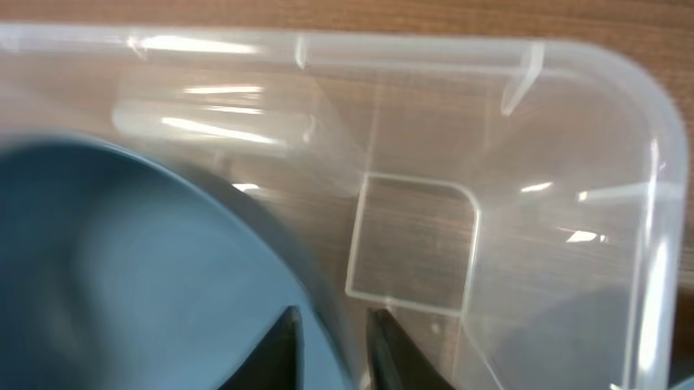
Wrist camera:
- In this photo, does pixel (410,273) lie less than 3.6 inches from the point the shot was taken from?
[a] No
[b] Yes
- a
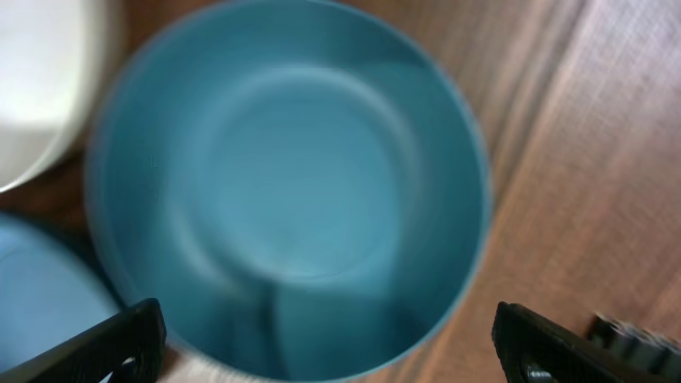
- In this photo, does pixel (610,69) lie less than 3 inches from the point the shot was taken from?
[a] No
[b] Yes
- a
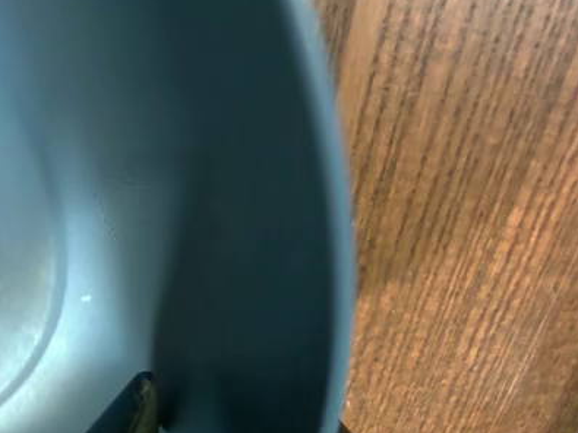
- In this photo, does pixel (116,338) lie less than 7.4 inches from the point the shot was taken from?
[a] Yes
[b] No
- a
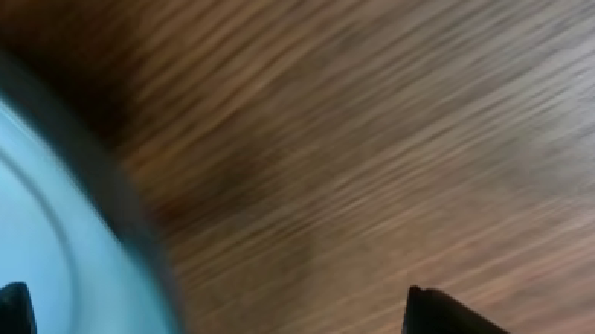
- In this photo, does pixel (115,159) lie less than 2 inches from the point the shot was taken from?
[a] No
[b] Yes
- a
